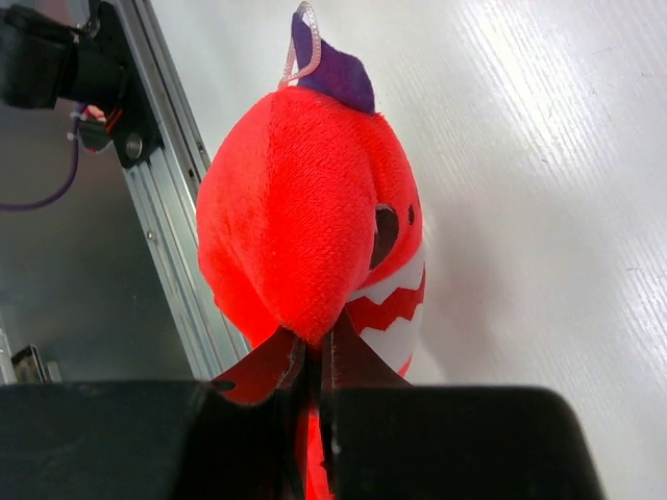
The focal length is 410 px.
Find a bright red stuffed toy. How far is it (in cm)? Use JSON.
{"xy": [309, 210], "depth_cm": 11.2}
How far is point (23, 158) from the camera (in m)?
0.617
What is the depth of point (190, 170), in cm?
45.1
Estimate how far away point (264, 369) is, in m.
0.082
